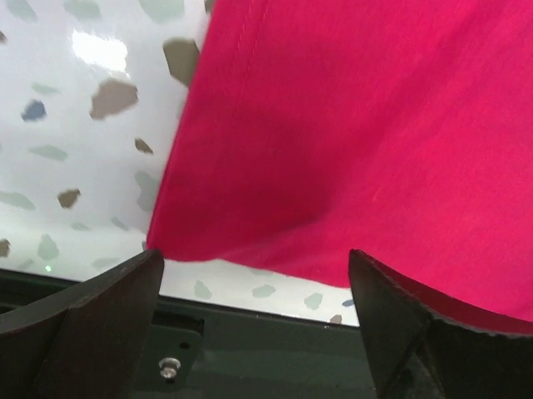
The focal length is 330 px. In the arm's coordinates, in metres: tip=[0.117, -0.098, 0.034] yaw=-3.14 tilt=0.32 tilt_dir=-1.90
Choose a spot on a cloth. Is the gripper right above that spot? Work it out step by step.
Cloth: pixel (363, 125)
Spot straight below the gripper: (250, 224)
Gap right in the image ≈ 0.053 m
Gap up in the image ≈ 0.052 m
Image right, in the arm's axes = (cos(yaw), sin(yaw)) = (cos(-3.14), sin(-3.14)) = (-1.000, -0.002)
Image up, in the arm's axes = (-sin(yaw), cos(yaw)) = (0.002, -1.000)
Move = gap right × image right + gap up × image up = 0.053 × (-1.000, -0.002) + 0.052 × (0.002, -1.000) = (-0.053, -0.052) m
Target = tip + move = (0.117, -0.098) + (-0.053, -0.052) = (0.064, -0.150) m
Distance to move = √((-0.053)² + (-0.052)²) = 0.074 m
Lined up (within 0.02 m)? 0.074 ≥ 0.02, so no
